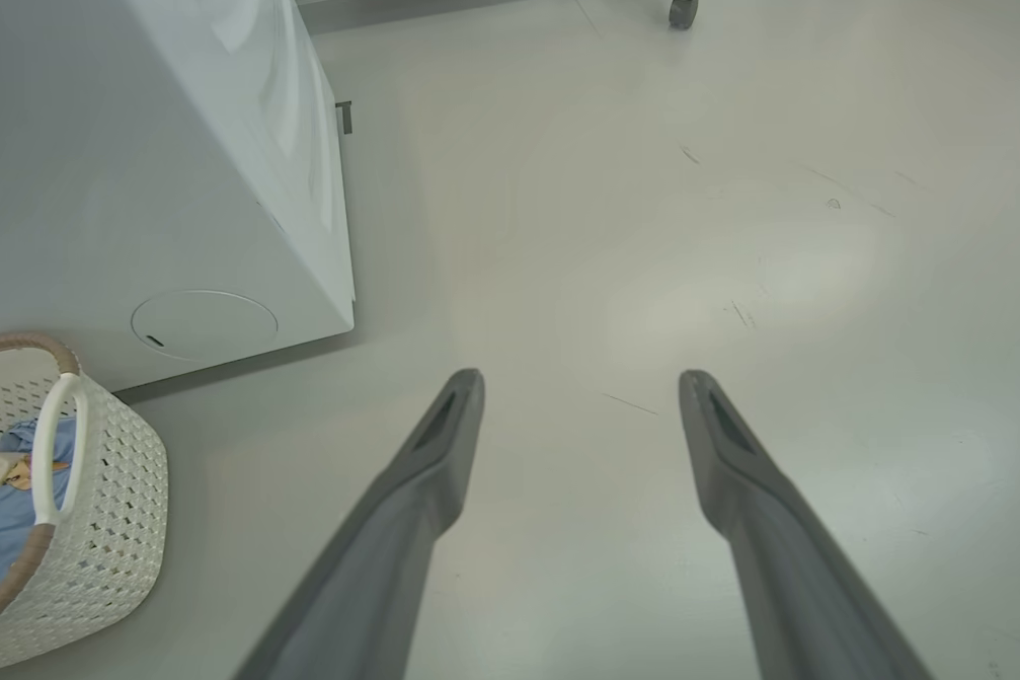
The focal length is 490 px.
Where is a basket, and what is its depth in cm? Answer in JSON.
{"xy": [81, 540], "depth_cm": 32.2}
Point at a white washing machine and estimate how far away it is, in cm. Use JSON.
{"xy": [131, 229], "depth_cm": 33.6}
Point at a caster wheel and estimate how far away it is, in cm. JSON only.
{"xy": [685, 6], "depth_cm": 82.6}
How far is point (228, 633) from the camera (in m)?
0.394
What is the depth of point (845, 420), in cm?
48.1
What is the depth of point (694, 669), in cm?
37.9
